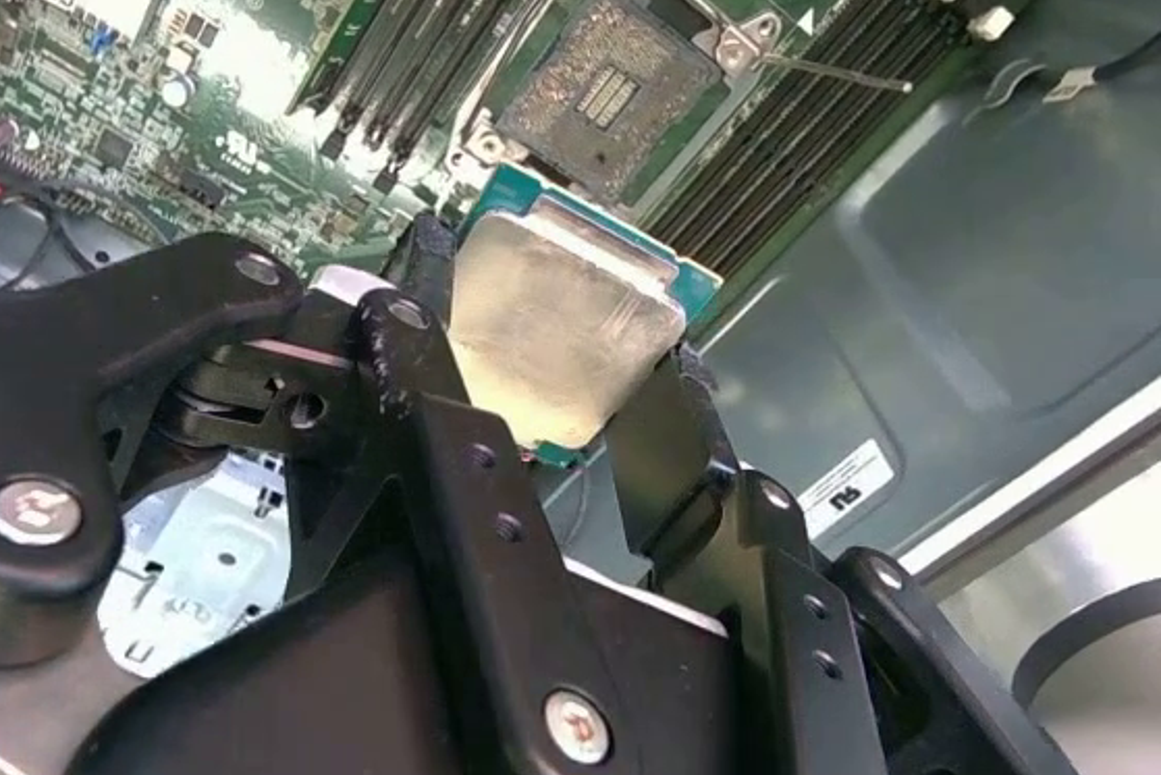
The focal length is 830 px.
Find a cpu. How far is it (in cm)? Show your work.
Pixel: (563, 321)
Opposite edges: (453, 264), (645, 376)
Size in the image = √((645 − 453)² + (376 − 264)²) = 222 px
Real size ≈ 4.1 cm
Distance from the camera = focal length × real size / size in the image = 830 × 4.1 / 222 = 15.3 cm
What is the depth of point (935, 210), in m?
0.26
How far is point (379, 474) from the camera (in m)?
0.09
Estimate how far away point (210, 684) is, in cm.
5.9
